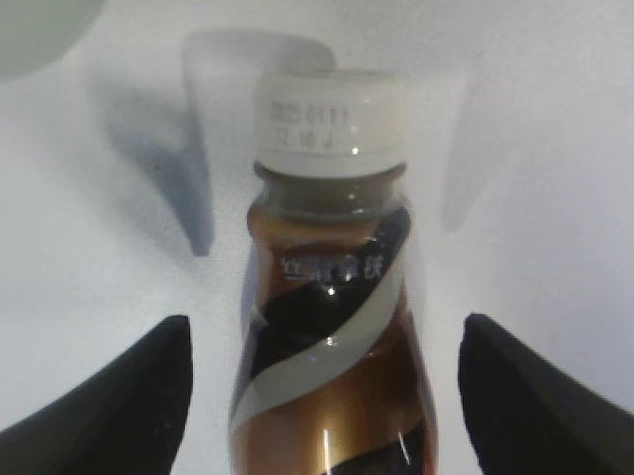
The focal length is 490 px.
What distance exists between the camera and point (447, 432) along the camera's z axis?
188 millimetres

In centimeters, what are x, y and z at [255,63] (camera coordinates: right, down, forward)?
(-1.5, -4.3, 11.9)

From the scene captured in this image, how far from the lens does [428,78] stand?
0.124m

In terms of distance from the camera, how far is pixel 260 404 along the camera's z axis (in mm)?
115

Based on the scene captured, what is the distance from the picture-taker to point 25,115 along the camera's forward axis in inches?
4.72

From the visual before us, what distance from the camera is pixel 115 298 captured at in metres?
0.147

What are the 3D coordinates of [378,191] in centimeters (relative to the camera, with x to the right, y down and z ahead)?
(1.2, -0.9, 9.8)

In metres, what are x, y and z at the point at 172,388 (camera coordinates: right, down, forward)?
(-0.031, 0.032, 0.106)

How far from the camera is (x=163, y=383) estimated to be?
0.101 m

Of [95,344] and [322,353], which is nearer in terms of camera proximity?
[322,353]

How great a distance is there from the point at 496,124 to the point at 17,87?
12.1 cm

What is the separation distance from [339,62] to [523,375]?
0.081 m

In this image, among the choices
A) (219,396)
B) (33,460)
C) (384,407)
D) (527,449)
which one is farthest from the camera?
(219,396)

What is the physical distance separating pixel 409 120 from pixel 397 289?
0.048 meters

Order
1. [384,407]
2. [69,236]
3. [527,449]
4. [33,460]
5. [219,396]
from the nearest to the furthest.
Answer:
[33,460]
[527,449]
[384,407]
[69,236]
[219,396]

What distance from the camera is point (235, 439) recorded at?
12.3 cm

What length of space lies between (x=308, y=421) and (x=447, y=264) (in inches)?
2.69

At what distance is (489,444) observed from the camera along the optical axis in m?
0.104

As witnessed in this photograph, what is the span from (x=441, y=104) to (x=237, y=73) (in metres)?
0.053

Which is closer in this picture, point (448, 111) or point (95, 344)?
point (448, 111)

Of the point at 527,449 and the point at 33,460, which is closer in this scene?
the point at 33,460

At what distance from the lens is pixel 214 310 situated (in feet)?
0.500
